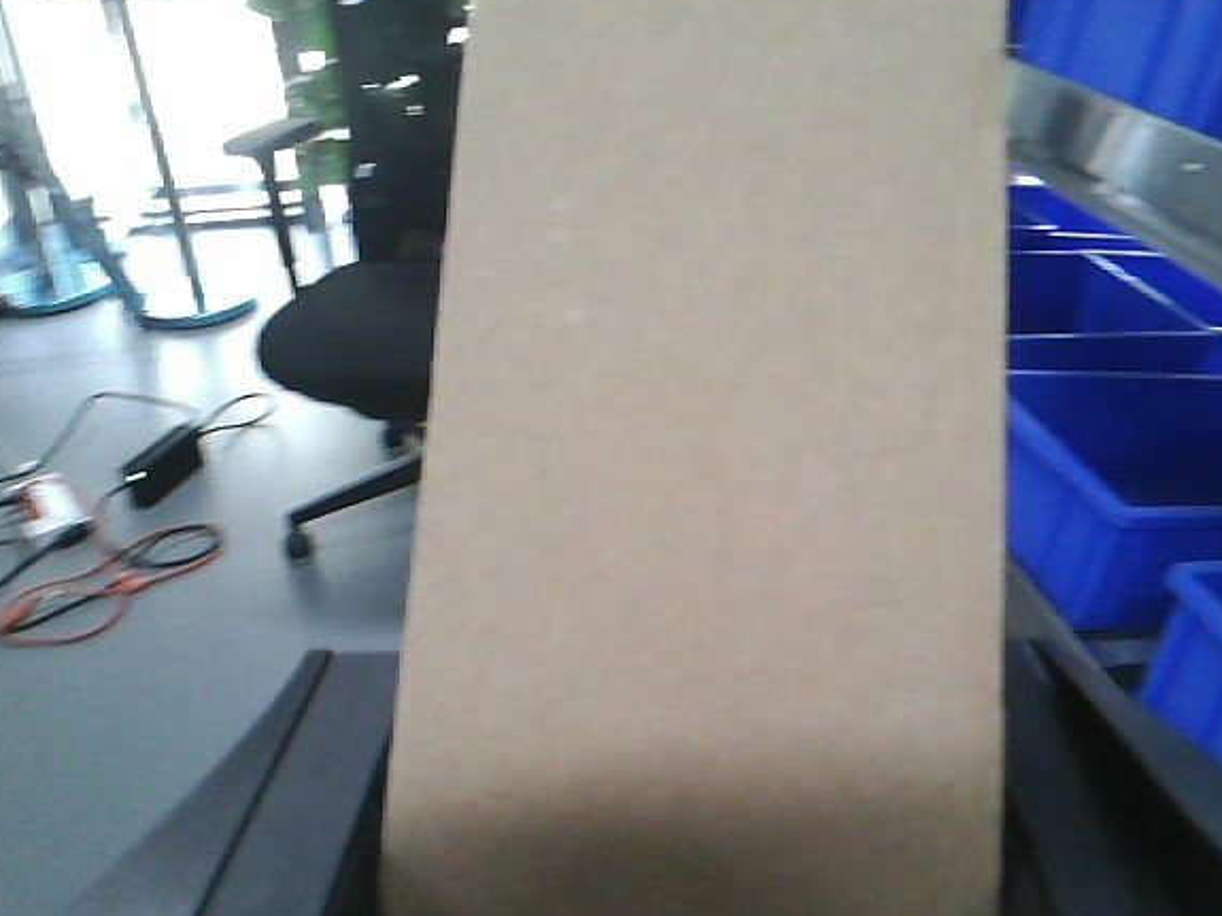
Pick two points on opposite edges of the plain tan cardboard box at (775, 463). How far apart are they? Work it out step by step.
Physical span: about 4.5 cm
Edges: (428, 461), (1002, 465)
Apparent span = sqrt((1002 - 428)^2 + (465 - 461)^2) = 574 px
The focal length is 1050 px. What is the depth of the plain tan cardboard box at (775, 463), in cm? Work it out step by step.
Depth = focal length * physical span / apparent span = 1050 * 4.5 / 574 = 8.2 cm
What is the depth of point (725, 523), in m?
0.081
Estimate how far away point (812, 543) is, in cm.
8.0
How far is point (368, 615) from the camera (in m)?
1.723
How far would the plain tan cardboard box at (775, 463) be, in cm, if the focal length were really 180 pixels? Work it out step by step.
Depth = focal length * physical span / apparent span = 180 * 4.5 / 574 = 1.4 cm
